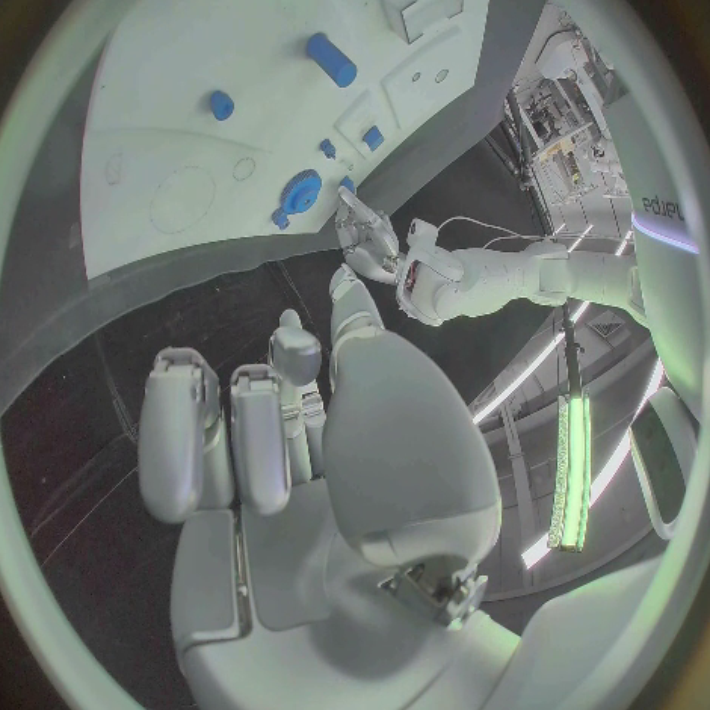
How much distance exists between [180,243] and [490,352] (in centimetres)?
145.6

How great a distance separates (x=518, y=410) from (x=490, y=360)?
249.9 cm

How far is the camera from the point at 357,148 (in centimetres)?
22.9

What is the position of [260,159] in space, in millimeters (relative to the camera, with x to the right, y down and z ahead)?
(-92, -157, 153)

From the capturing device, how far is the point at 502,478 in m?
2.156

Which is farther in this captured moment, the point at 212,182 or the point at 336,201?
the point at 336,201

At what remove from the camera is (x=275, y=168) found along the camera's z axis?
0.179 m

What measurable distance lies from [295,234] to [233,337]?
545 mm

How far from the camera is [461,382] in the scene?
118.1 centimetres

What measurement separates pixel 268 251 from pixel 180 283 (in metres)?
0.168

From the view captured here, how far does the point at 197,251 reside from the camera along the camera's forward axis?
0.617 ft

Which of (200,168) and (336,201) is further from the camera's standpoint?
(336,201)

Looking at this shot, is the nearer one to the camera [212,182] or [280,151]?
[212,182]

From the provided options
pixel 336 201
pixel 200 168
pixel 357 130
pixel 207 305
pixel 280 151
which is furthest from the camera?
pixel 207 305

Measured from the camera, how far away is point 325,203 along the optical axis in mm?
330

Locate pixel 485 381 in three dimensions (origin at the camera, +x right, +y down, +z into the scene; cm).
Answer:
(87.1, 14.0, 119.5)

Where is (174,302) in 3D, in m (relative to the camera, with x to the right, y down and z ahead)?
(-0.663, -0.156, 0.559)

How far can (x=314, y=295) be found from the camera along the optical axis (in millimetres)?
1002

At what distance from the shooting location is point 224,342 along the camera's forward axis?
27.52 inches

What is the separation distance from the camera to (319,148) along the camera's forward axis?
196 millimetres

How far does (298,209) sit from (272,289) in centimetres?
73.9

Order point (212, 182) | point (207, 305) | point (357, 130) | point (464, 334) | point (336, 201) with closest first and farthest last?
point (212, 182), point (357, 130), point (336, 201), point (207, 305), point (464, 334)

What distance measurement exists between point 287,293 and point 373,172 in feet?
2.404
